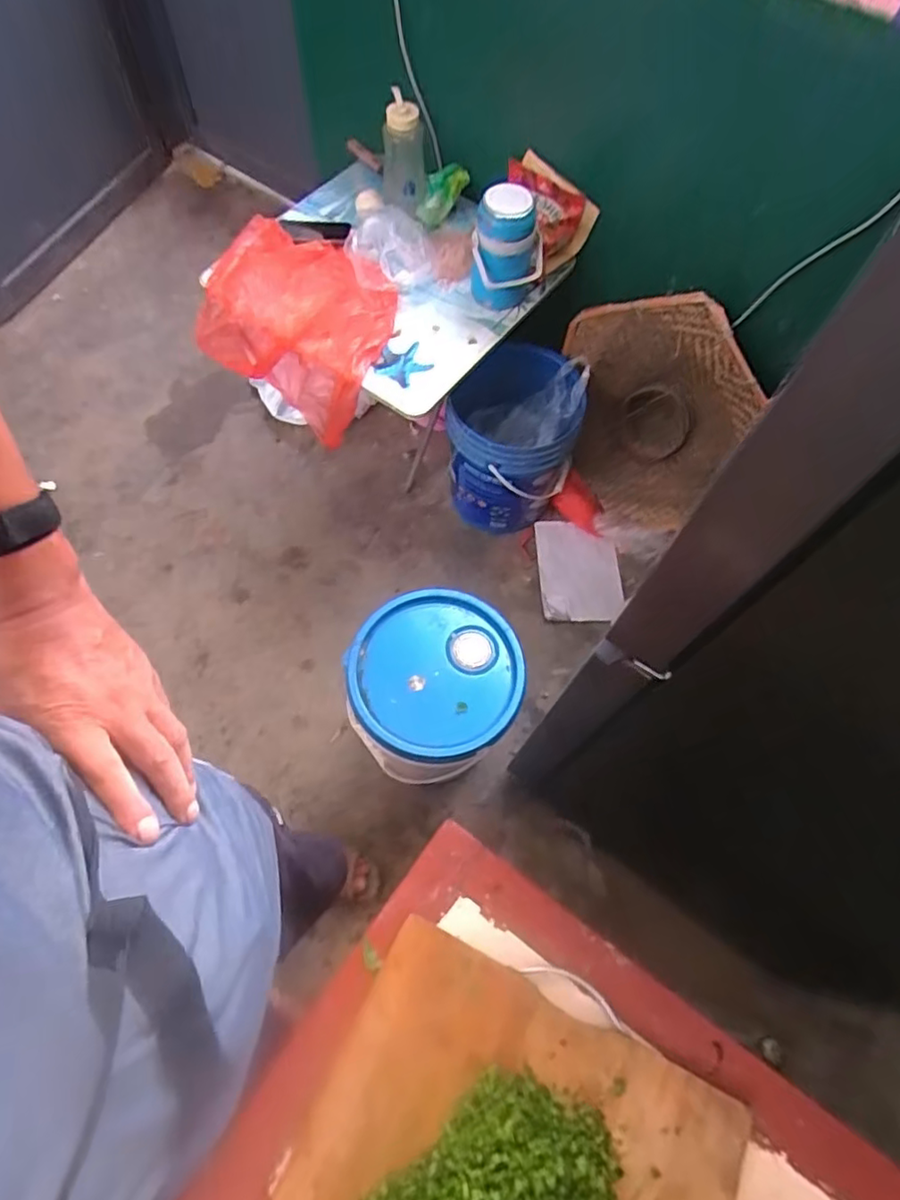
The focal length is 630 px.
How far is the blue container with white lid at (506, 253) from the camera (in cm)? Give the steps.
Endpoints: (512, 182), (504, 310)
Real size ≈ 27.9 cm
Size in the image = √((512 − 504)² + (310 − 182)²) = 128 px
Distance from the camera = focal length × real size / size in the image = 630 × 27.9 / 128 = 137.3 cm
